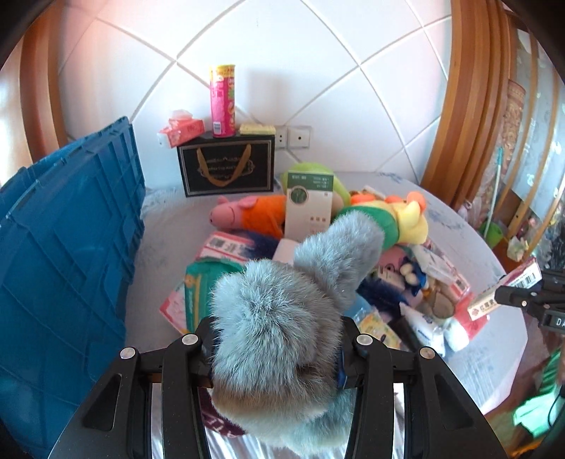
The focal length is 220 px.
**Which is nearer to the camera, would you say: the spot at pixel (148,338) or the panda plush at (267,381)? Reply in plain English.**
This image doesn't seem to have a panda plush in it.

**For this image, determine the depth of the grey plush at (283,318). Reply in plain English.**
7cm from the camera.

